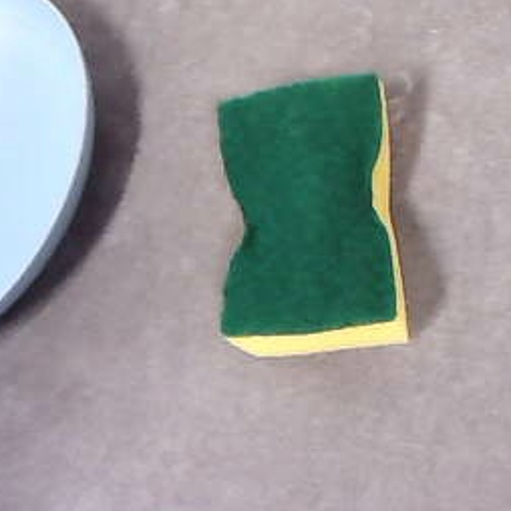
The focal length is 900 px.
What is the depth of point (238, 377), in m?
0.359
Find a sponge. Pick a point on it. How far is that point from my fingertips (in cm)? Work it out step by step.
Where the fingertips would meet: pixel (290, 395), depth ≈ 13.4 cm
Sponge: pixel (312, 278), depth ≈ 32.8 cm
Forward = object depth − fingertip depth = 32.8 − 13.4 = 19.4 cm
Right of the fingertips ≈ 0.8 cm
Down from the fingertips ≈ -0.5 cm
Straight-line distance = √(forward² + right² + down²) = √(19.4² + 0.8² + (-0.5)²) = 19.4 cm
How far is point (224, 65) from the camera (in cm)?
41.3
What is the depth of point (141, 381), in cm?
37.3
